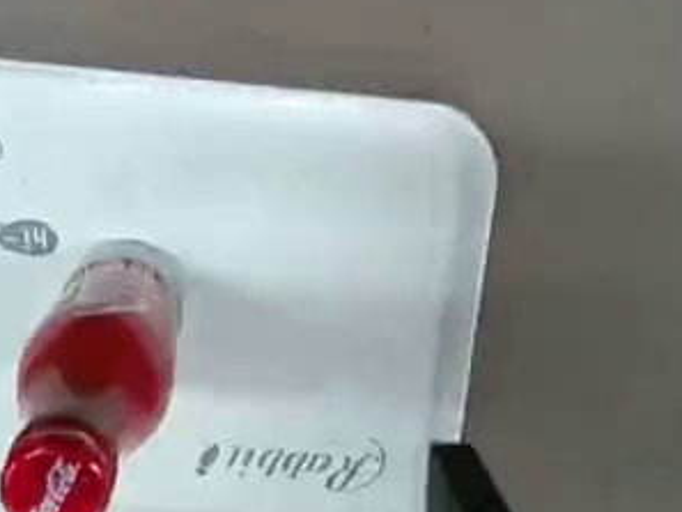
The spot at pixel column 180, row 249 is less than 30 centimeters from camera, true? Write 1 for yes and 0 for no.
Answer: 0
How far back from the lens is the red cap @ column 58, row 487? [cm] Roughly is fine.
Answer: 22 centimeters
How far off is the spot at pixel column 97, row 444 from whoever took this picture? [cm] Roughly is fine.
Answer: 23 centimeters
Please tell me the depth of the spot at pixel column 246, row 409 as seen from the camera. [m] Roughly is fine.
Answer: 0.41 meters
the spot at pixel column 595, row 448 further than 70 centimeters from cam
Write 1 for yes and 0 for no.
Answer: 0
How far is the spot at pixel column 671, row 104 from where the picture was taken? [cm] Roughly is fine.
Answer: 41 centimeters
